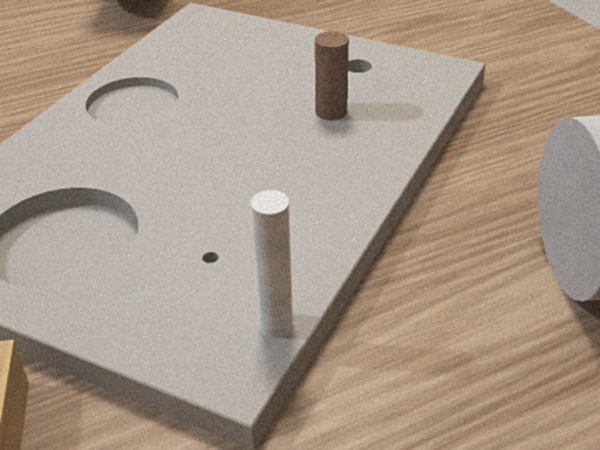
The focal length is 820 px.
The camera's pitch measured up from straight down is 50 degrees.
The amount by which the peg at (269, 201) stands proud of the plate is 46 mm.
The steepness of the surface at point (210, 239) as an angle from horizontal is 0 degrees.
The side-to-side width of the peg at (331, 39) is 13 mm.
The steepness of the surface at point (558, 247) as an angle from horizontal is 90 degrees.
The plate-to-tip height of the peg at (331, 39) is 32 mm.
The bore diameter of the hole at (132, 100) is 38 mm.
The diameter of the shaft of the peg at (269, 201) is 10 mm.
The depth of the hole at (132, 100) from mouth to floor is 4 mm.
